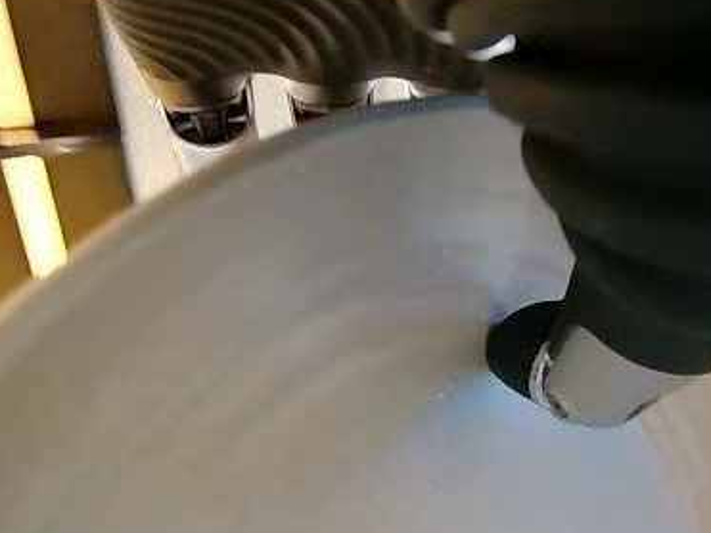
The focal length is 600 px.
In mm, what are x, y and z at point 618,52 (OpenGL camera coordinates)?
(22, 18, -54)

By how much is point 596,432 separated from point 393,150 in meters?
0.096

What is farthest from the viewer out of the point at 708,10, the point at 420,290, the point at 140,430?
the point at 420,290

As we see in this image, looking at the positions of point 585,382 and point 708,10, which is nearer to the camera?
point 708,10

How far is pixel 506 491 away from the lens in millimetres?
133

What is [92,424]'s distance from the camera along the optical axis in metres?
0.079

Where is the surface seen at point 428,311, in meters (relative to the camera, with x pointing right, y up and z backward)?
(0.015, -0.009, -0.121)

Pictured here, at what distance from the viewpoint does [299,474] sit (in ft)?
0.351

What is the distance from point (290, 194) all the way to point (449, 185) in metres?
0.033

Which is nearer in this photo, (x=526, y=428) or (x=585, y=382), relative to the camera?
(x=585, y=382)

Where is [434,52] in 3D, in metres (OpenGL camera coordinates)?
(0.011, 0.029, -0.089)

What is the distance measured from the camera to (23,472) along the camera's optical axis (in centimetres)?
7.3

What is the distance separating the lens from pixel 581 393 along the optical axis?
0.312ft

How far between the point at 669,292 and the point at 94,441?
0.241 ft

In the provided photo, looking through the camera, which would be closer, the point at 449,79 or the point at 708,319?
the point at 708,319

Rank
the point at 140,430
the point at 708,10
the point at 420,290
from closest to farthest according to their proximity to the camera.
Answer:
the point at 708,10, the point at 140,430, the point at 420,290

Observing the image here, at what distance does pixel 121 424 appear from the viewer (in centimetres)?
8.3

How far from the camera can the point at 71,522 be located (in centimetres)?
7.9

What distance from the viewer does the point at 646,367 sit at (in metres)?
0.079

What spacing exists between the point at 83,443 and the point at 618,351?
0.240ft

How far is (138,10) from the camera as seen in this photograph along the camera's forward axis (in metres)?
0.087

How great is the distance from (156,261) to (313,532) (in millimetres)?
61
